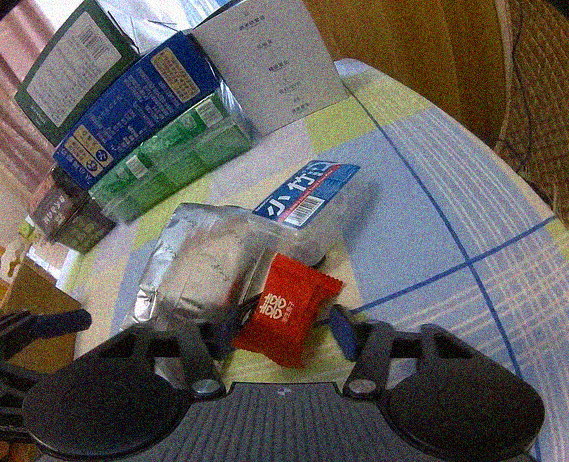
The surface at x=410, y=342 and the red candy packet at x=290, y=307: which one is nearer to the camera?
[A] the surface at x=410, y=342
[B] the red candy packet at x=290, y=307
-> [A]
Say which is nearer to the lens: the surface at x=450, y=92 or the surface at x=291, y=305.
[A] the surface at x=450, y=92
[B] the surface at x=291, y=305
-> [B]
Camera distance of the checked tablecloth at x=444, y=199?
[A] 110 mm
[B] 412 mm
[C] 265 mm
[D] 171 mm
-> [D]
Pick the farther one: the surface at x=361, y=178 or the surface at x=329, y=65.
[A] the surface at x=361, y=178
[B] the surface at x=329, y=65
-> [B]
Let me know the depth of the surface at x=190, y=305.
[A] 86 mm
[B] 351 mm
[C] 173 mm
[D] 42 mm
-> [C]
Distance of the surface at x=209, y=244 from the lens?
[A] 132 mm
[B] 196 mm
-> [B]
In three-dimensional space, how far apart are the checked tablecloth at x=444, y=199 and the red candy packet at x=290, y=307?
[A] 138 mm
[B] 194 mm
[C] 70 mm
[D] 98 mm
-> [A]
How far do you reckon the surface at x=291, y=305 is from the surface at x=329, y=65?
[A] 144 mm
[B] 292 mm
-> [B]
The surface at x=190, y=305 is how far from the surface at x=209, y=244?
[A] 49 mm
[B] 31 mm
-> [A]
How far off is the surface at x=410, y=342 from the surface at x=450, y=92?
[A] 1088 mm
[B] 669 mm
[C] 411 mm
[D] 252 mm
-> [B]
